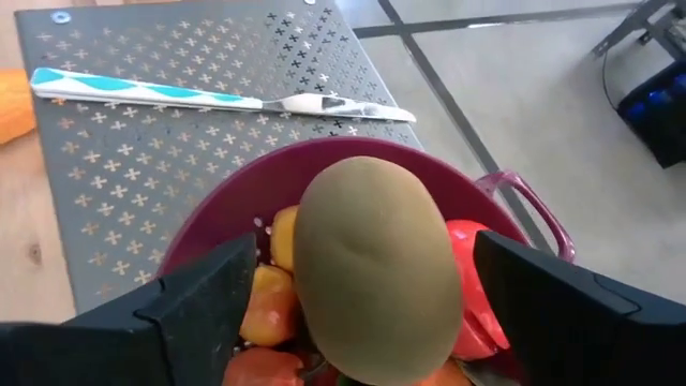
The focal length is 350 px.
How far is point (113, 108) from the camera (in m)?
0.198
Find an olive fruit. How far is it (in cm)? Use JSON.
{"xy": [370, 262], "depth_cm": 9.1}
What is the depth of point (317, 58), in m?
0.259
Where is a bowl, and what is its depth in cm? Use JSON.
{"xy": [249, 190], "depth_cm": 13.4}
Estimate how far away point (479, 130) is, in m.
1.709
